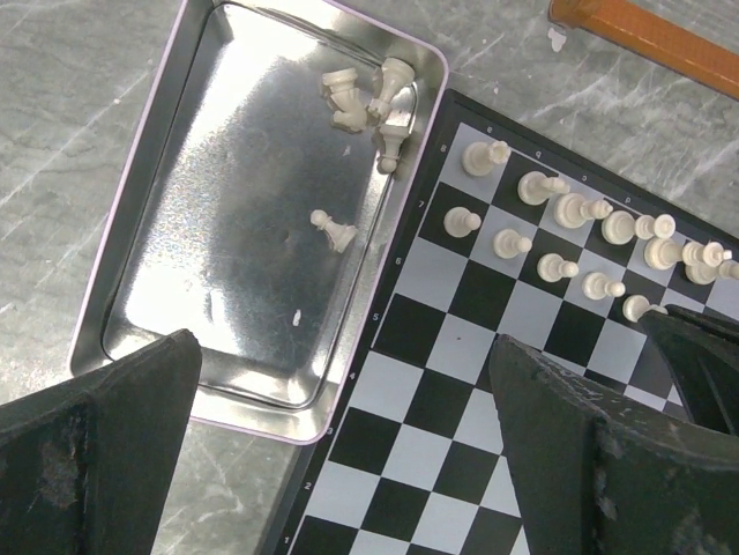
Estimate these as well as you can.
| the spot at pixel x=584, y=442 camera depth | 0.085 metres. |
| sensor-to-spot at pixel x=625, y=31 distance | 0.270 metres. |
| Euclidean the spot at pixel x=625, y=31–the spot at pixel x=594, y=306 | 0.152 metres. |
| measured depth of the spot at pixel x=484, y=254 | 0.273 metres. |
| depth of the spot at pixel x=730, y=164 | 0.323 metres. |
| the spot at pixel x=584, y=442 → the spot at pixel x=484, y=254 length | 0.194 metres. |
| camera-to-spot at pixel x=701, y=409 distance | 0.259 metres. |
